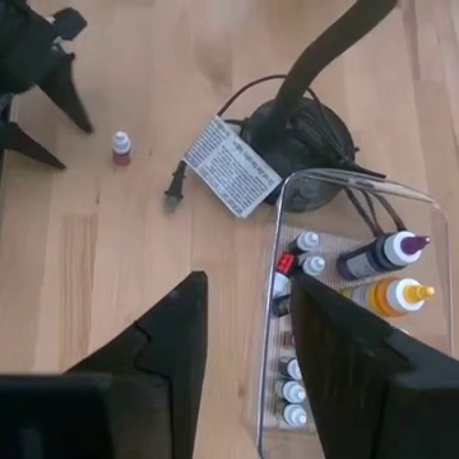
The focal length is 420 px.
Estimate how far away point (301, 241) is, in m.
0.405
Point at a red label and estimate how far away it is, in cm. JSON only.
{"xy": [286, 262], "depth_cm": 41.7}
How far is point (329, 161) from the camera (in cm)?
42.9
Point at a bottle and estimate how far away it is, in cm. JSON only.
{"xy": [394, 249], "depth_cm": 35.1}
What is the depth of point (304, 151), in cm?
43.9
